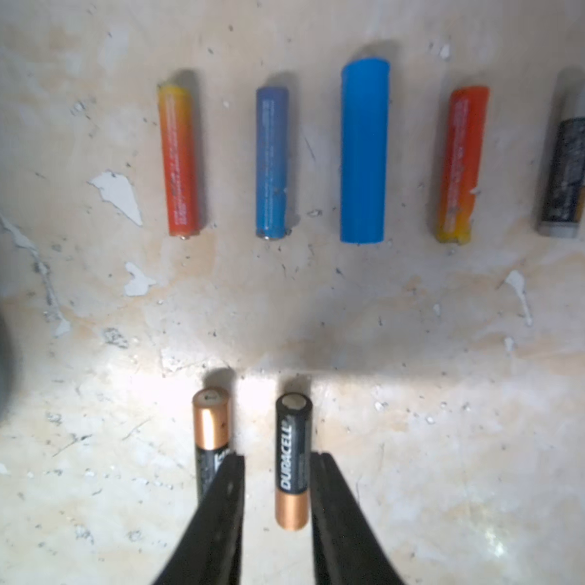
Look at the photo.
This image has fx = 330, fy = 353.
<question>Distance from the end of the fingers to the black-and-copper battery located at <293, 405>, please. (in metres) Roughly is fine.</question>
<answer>0.03 m</answer>
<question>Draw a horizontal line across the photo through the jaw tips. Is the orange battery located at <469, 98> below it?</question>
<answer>no</answer>
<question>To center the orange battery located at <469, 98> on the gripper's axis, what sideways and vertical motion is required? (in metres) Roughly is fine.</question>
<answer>right 0.06 m / up 0.09 m</answer>
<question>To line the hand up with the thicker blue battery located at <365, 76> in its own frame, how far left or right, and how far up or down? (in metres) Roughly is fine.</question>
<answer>right 0.03 m / up 0.10 m</answer>
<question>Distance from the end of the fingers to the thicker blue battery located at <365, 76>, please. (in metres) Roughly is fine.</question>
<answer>0.11 m</answer>
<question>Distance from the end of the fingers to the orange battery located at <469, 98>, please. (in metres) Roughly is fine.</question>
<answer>0.12 m</answer>
